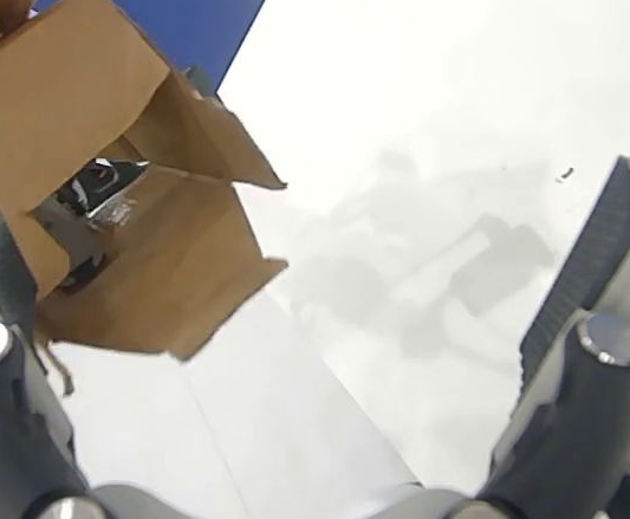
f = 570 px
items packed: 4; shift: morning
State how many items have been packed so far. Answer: 4 items
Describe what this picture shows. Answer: A brown cardboard box with a few dark and clear items inside is seen over a white surface, between the dark jaws of a gripper.
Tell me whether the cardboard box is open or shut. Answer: The cardboard box is open, with its flaps spread out.
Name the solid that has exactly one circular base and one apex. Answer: That solid is a cone.
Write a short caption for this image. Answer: Gripper beside a cardboard box
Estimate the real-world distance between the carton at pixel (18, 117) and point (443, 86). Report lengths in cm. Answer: 35.4 centimetres
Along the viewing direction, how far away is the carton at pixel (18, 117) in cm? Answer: 15.8 centimetres
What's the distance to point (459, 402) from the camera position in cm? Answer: 37.6 centimetres
